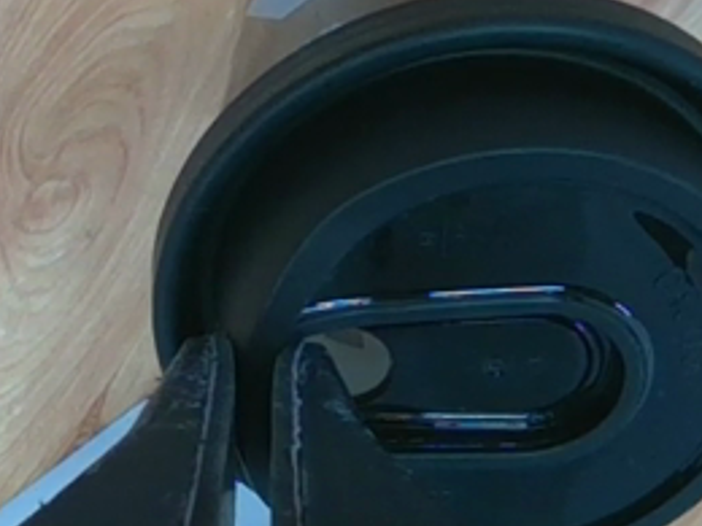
**Question:** Looking at this photo, what's the depth of the spot at pixel (x=398, y=93)? Don't use digits.
**Answer:** One hundred thirty-nine millimetres.

**Question:** I'd like the distance from the camera to the spot at pixel (x=120, y=39). Don't use digits.
**Answer:** Two hundred thirty-nine millimetres.

**Question:** Is the spot at pixel (x=249, y=360) or the spot at pixel (x=193, y=63) the nearer one?
**Answer:** The spot at pixel (x=249, y=360).

**Question:** please estimate depth for the spot at pixel (x=112, y=182)
Don't use digits.
**Answer:** Two hundred fifty-three millimetres.

**Question:** 200 millimetres: is the spot at pixel (x=122, y=360) farther than that from the camera? Answer yes or no.
**Answer:** Yes.

**Question:** What's the depth of the spot at pixel (x=616, y=368) in this frame? Don't use digits.
**Answer:** One hundred fifty-two millimetres.

**Question:** Distance between the spot at pixel (x=398, y=93) and the spot at pixel (x=120, y=39) please
Don't use digits.
**Answer:** One hundred seventeen millimetres.

